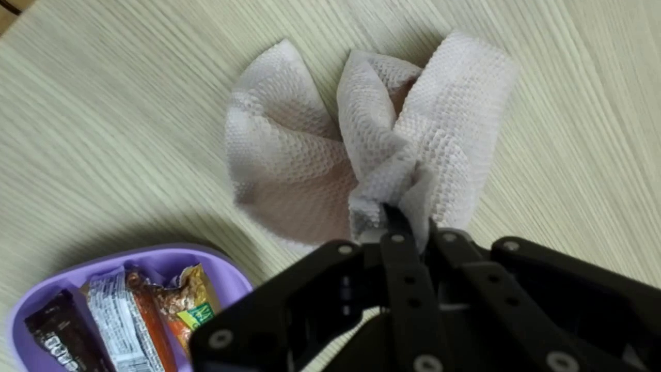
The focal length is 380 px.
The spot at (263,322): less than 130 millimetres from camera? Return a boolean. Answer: true
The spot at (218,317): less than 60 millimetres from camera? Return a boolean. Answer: false
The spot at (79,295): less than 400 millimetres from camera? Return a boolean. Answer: true
